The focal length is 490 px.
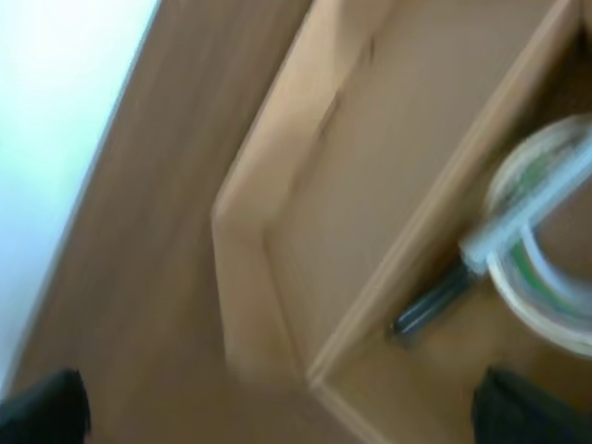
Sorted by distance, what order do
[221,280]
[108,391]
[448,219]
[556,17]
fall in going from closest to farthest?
1. [556,17]
2. [448,219]
3. [221,280]
4. [108,391]

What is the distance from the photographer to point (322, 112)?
31.2 cm

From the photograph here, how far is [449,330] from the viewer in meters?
0.290

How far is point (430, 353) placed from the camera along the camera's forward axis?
0.297 meters

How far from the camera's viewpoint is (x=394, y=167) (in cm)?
22.2

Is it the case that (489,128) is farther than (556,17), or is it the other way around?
(489,128)

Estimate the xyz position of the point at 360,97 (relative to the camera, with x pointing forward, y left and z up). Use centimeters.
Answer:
(28.3, -3.7, 7.3)

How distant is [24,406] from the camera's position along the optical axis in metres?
0.075

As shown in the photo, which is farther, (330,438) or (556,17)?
(330,438)

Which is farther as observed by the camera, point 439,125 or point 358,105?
point 358,105

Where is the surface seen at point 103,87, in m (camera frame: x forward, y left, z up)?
(0.397, 0.159, 0.112)

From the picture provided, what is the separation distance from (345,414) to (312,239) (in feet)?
0.310

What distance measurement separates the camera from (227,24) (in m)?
0.349

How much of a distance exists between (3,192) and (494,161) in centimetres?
36.8

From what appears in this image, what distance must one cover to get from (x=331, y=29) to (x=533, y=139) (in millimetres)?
140

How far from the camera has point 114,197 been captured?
427 mm

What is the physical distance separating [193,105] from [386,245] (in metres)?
0.227

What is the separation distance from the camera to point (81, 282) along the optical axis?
1.516 ft

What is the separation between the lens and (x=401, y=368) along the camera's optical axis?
285 millimetres

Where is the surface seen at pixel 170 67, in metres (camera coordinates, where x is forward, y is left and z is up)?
(0.380, 0.099, 0.122)

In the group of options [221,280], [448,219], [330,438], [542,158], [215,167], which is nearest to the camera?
[542,158]

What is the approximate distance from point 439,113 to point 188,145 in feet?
0.743

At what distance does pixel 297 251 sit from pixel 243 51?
155 millimetres
